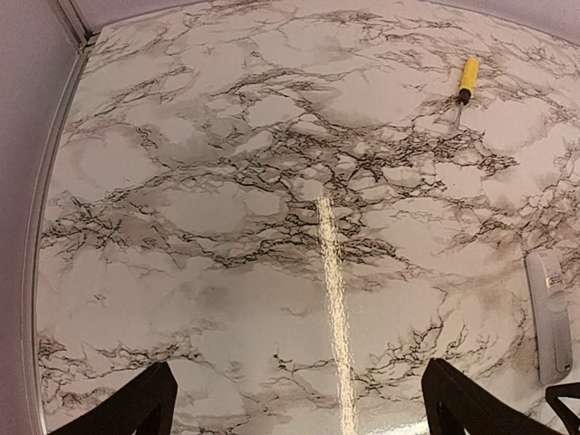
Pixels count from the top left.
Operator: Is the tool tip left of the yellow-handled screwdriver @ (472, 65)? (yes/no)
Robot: Yes.
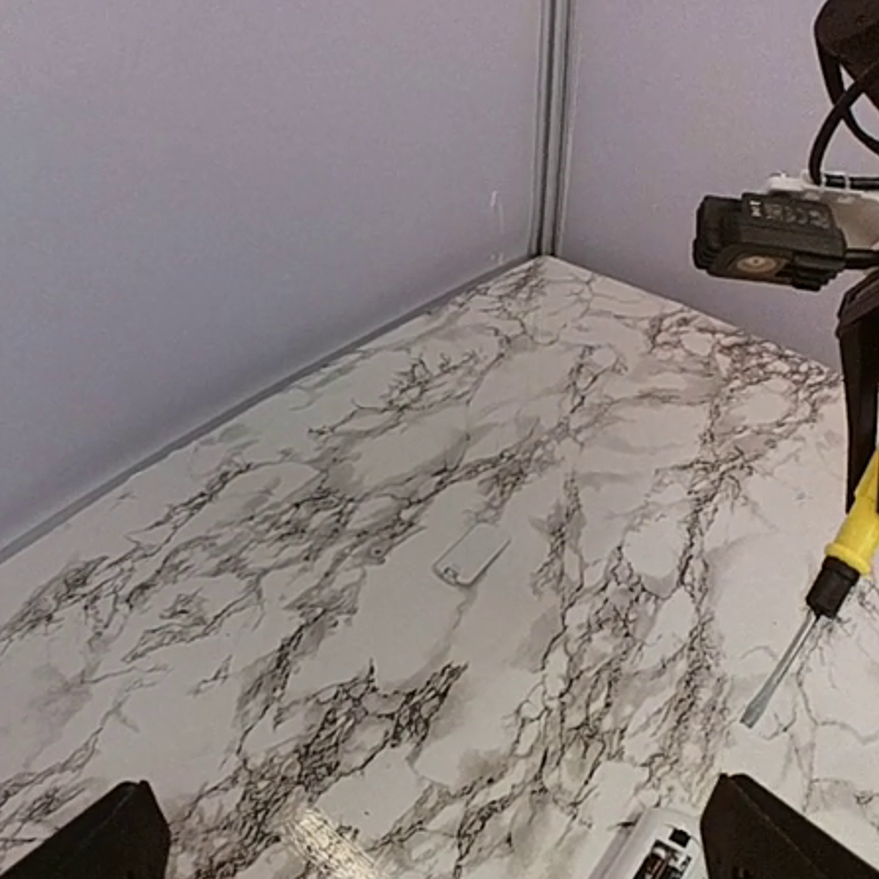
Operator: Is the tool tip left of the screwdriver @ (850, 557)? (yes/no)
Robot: Yes.
